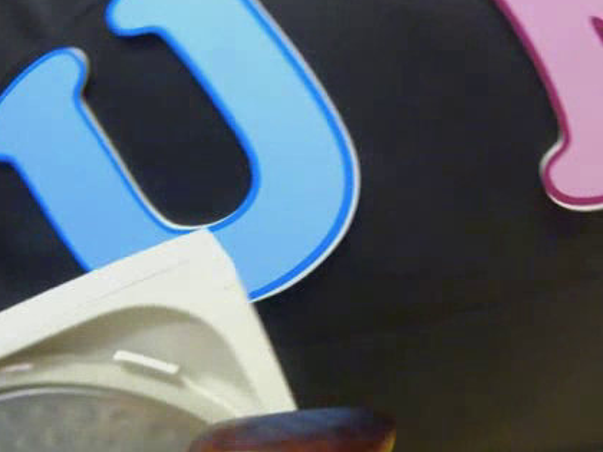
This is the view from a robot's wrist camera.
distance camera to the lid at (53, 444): 139 mm
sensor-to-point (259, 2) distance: 295 mm
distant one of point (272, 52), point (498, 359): point (498, 359)
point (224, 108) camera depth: 322 mm
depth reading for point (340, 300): 355 mm
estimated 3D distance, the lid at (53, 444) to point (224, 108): 268 mm
